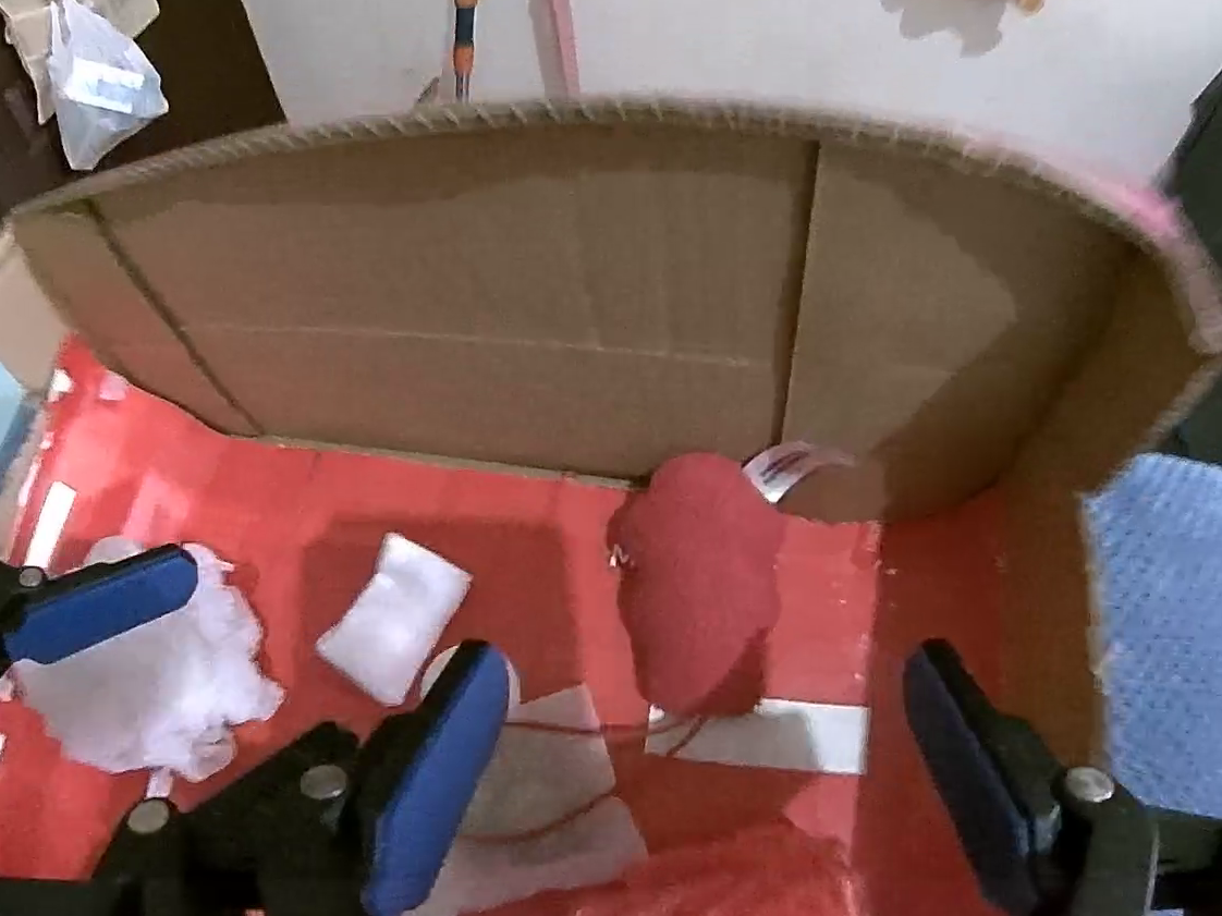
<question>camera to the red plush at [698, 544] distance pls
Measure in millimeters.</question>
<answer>around 180 millimeters</answer>
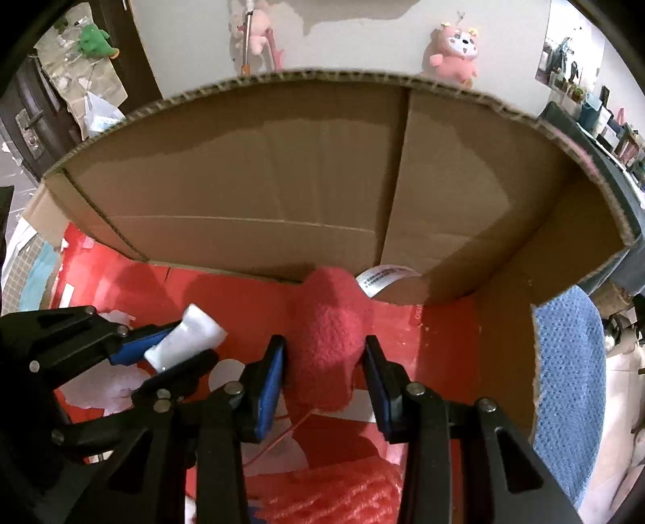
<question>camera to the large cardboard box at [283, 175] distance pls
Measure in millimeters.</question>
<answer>around 86 millimeters</answer>
